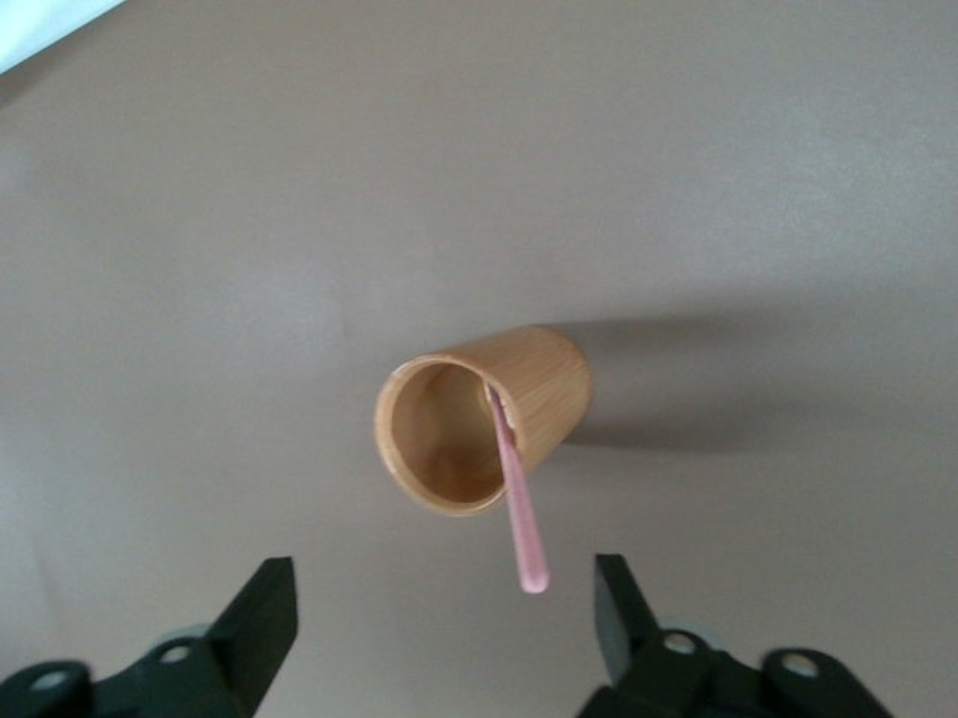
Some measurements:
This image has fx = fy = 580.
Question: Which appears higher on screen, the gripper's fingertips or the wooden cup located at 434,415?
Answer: The wooden cup located at 434,415.

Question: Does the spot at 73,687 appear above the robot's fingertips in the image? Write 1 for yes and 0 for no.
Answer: 0.

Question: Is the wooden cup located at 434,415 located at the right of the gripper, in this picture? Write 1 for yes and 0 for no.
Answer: 0

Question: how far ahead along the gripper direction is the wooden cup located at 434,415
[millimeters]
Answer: Approximately 184 mm.

